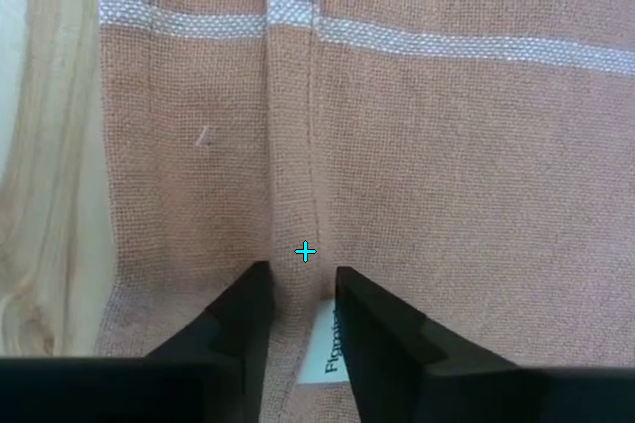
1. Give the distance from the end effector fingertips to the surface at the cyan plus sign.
0.7cm
